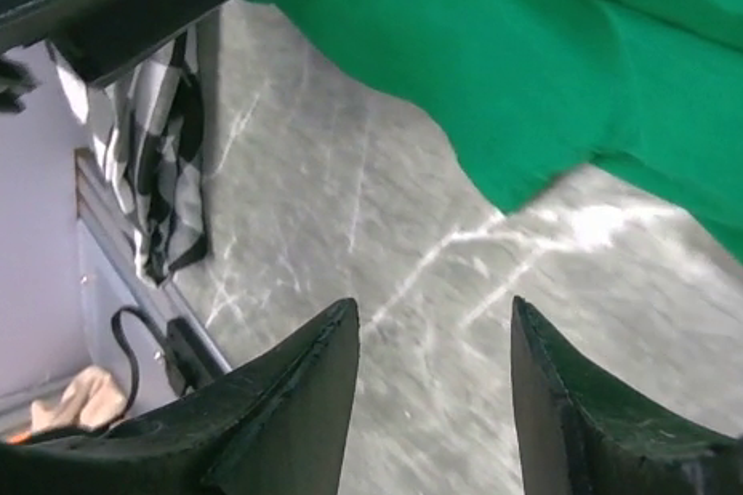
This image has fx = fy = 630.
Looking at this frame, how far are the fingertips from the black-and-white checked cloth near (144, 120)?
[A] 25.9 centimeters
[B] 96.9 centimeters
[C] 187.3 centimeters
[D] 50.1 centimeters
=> [A] 25.9 centimeters
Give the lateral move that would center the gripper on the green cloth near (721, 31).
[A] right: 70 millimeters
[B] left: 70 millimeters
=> [A] right: 70 millimeters
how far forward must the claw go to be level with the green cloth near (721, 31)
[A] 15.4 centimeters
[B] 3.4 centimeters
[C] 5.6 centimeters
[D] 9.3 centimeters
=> [C] 5.6 centimeters
